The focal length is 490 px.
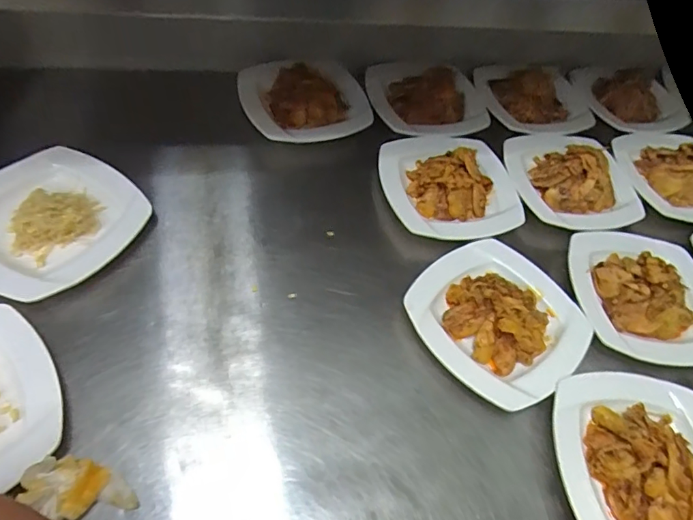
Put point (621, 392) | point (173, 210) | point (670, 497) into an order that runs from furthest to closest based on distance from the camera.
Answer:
point (173, 210) → point (621, 392) → point (670, 497)

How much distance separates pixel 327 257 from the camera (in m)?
0.643

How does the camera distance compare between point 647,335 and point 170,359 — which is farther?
point 647,335

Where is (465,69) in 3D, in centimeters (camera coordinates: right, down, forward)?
(21.7, -34.7, 88.4)

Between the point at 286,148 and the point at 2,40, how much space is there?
0.373 m

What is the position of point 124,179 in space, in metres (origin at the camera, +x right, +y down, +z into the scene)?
(-0.277, -0.100, 0.605)

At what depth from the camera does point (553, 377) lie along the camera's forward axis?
0.556m

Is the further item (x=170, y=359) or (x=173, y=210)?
(x=173, y=210)

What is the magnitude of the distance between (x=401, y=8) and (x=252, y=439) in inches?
19.53

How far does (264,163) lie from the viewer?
69.2 centimetres

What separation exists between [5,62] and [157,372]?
481 mm

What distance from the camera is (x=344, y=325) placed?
60.2 centimetres

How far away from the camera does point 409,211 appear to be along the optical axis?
2.206ft

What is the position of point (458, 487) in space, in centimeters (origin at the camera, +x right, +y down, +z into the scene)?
(11.6, 23.4, 50.1)

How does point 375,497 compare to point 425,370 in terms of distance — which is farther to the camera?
point 425,370

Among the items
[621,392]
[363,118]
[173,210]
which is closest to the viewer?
[621,392]

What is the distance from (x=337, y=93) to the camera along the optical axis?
713mm

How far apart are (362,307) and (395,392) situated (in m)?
0.116

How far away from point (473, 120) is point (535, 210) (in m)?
0.200

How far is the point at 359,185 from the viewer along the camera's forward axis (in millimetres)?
685

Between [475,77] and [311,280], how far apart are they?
46.9 cm

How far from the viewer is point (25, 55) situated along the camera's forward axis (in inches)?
24.85

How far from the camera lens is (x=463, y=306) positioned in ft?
1.922
